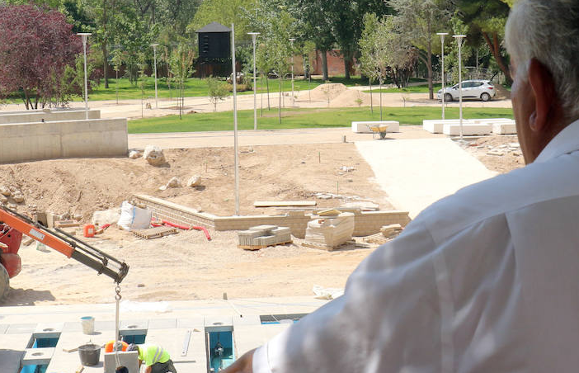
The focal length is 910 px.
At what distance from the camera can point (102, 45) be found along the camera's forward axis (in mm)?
65654

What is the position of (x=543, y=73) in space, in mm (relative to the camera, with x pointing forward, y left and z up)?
(1370, -390, 173)

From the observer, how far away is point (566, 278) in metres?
1.14

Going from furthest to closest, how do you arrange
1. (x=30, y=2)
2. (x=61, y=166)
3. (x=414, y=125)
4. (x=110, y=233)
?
(x=30, y=2)
(x=414, y=125)
(x=61, y=166)
(x=110, y=233)

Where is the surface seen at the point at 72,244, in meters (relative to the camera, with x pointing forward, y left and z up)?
(16.33, 3.83, -1.02)

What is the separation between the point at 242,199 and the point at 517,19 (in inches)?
982

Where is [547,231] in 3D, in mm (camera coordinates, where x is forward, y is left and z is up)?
(1138, -324, -56)

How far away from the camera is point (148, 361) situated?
13.2 m

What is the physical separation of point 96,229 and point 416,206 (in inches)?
343

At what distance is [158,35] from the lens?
7162 cm

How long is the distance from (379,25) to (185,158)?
25.2m

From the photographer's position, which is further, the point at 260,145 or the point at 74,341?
the point at 260,145

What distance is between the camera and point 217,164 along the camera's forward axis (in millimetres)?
29119

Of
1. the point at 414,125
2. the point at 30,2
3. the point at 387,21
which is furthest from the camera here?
the point at 30,2

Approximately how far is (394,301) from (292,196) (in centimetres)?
2518

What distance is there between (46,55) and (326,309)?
43134 mm

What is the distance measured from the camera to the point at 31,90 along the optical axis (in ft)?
143

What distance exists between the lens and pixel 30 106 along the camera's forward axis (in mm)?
45214

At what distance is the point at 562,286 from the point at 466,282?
125 millimetres

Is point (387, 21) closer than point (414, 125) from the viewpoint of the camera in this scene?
No

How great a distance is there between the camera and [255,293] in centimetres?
1799

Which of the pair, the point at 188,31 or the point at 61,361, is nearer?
the point at 61,361

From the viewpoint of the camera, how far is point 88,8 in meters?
66.1
